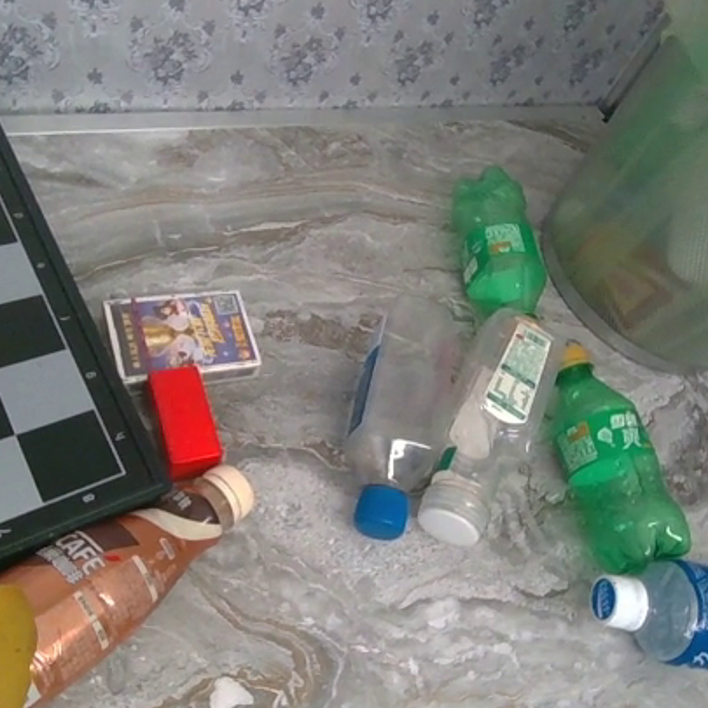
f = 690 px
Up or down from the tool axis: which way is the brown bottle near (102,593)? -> To aim directly at the brown bottle near (102,593), the end effector must shift, in its own frame, down.
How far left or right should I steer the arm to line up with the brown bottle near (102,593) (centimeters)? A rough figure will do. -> Taken left-right from the claw, the brown bottle near (102,593) is located 12 centimeters left.
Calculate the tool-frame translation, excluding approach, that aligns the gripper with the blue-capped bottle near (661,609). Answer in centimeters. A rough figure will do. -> The in-plane displacement from the gripper axis to the blue-capped bottle near (661,609) amounts to 18 centimeters right and 24 centimeters down.
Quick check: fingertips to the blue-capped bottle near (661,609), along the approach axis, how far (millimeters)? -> In the gripper's forward direction, the gap from the tips to the blue-capped bottle near (661,609) measures 240 millimeters.
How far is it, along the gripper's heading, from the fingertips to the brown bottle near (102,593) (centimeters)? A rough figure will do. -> Depth-wise, along the approach, the brown bottle near (102,593) lies in front of the fingers by 16 centimeters.
